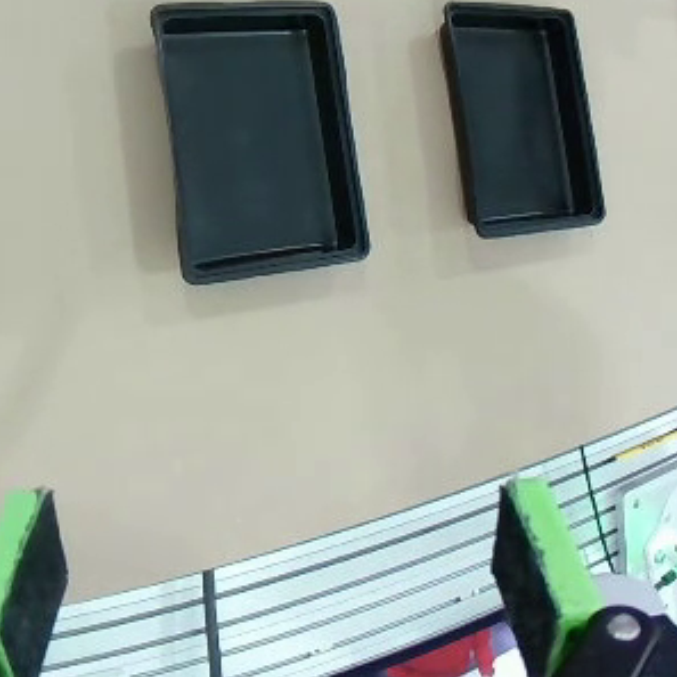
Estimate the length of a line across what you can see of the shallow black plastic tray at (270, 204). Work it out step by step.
True size ≈ 18.9 cm
Opposite edges: (245, 5), (276, 272)
Size in the image = √((276 - 245)² + (272 - 5)²) = 269 px
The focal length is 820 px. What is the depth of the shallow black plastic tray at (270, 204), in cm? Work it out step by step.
Depth = focal length · true size / size in the image = 820 · 18.9 / 269 = 57.6 cm
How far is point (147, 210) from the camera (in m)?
0.56
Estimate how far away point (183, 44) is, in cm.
57.0
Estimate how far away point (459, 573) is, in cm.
80.1
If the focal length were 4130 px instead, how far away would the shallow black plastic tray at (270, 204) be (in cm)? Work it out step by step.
Depth = focal length · true size / size in the image = 4130 · 18.9 / 269 = 290.2 cm
